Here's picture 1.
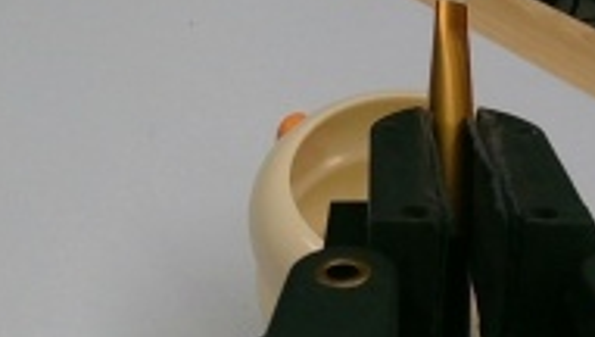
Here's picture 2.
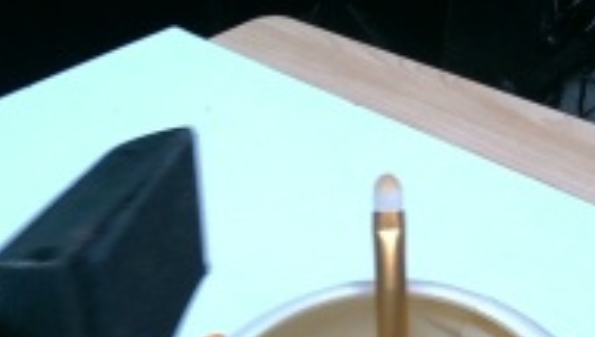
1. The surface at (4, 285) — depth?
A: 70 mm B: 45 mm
A
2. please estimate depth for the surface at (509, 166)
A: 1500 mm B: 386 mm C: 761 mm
B
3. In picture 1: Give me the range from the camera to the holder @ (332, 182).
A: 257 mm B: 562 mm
A
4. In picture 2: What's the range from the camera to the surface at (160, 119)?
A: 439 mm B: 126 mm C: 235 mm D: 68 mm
A
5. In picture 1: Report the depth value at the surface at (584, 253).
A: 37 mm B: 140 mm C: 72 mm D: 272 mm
C
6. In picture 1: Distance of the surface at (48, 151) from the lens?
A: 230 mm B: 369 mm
B
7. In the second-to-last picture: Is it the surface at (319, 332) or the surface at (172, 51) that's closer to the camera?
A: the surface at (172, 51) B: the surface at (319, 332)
B
